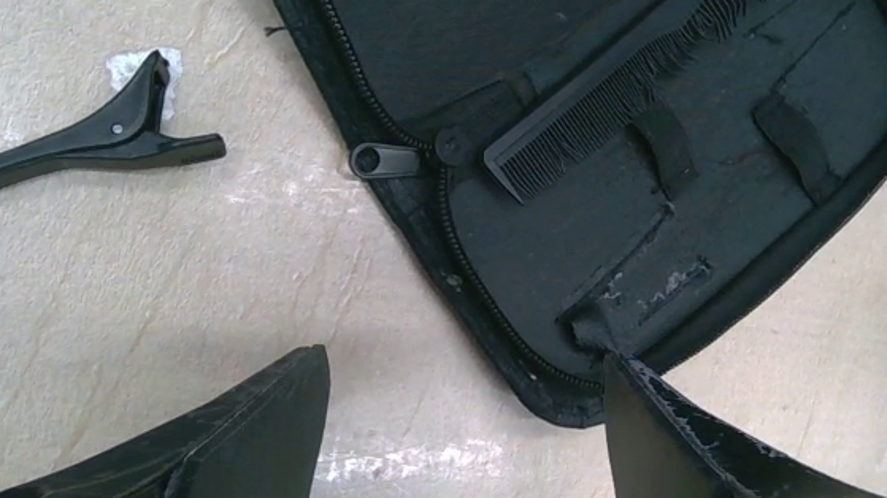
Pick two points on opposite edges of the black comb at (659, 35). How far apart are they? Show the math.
Physical span ≈ 2.2 cm
Opposite edges: (643, 16), (685, 64)
Span in the image = √((685 - 643)² + (64 - 16)²) = 64 px
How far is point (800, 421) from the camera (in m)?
0.272
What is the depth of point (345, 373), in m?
0.190
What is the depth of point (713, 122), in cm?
23.0
